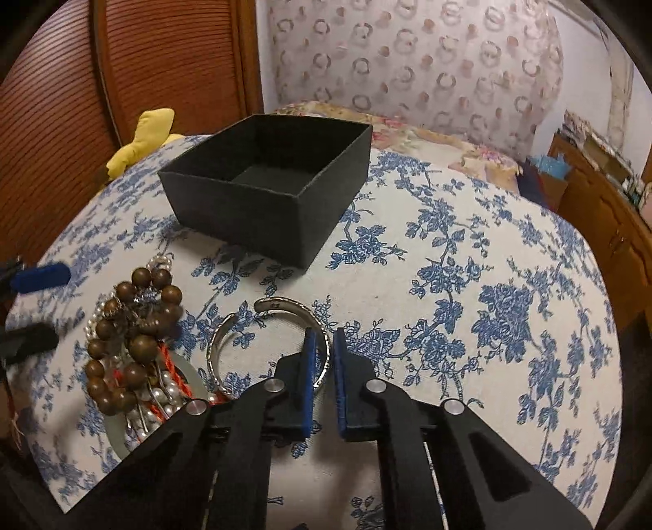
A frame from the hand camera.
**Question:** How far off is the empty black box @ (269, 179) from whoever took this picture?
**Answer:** 230 millimetres

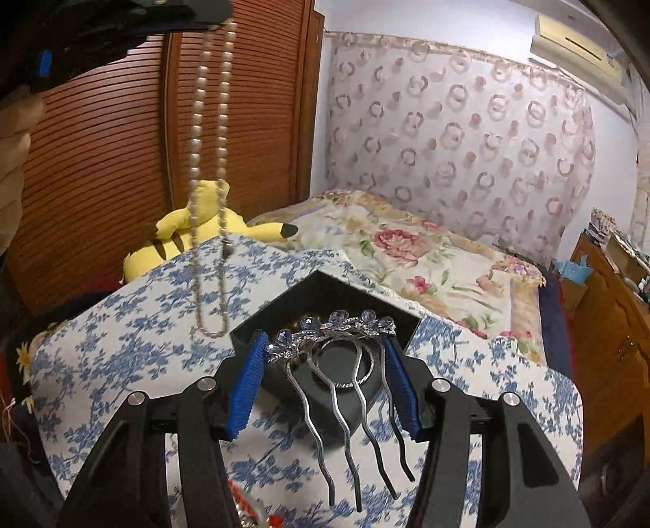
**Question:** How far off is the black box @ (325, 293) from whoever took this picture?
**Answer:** 285 millimetres

